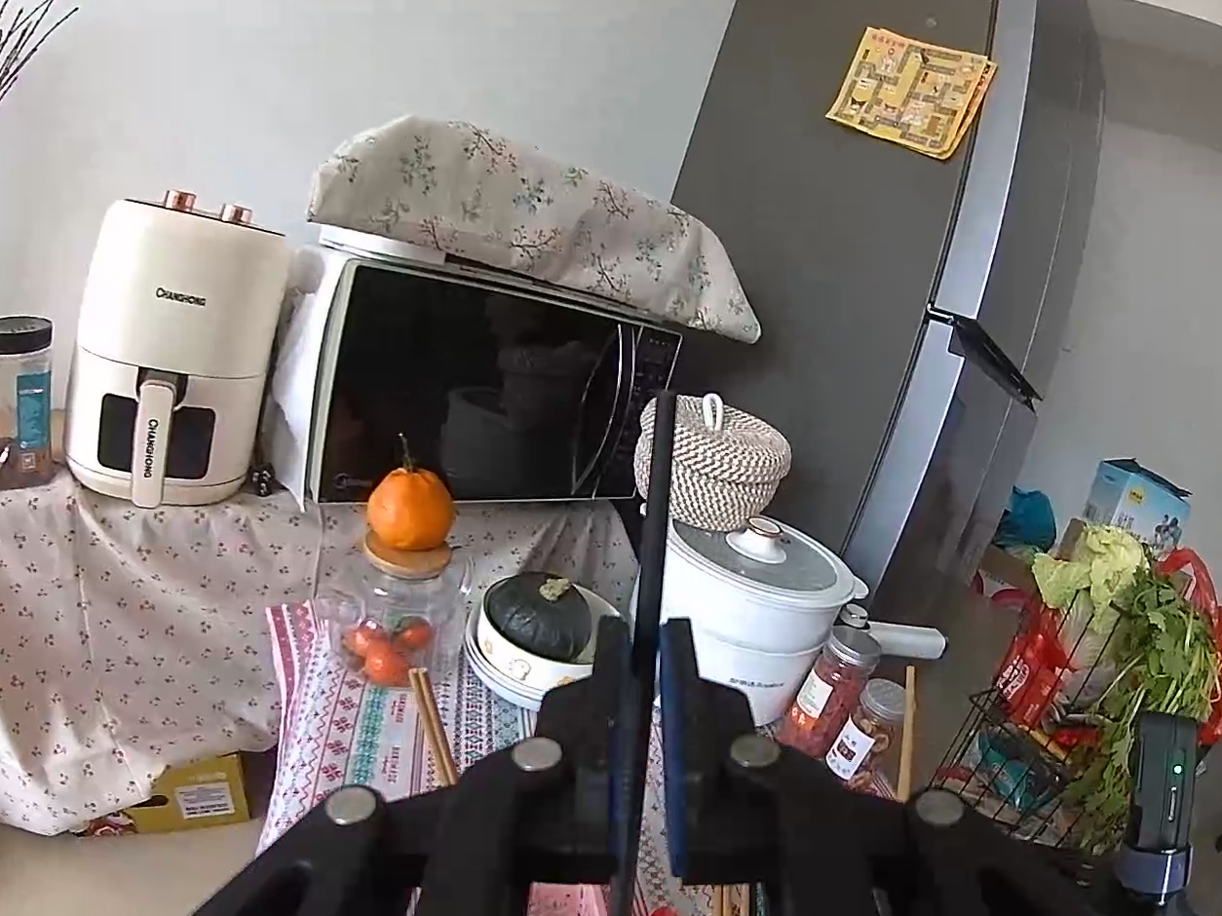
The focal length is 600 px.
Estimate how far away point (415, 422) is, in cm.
57.9
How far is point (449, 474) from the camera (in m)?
0.635
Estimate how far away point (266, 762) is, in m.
0.603
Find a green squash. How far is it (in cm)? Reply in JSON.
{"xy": [536, 608], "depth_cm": 53.4}
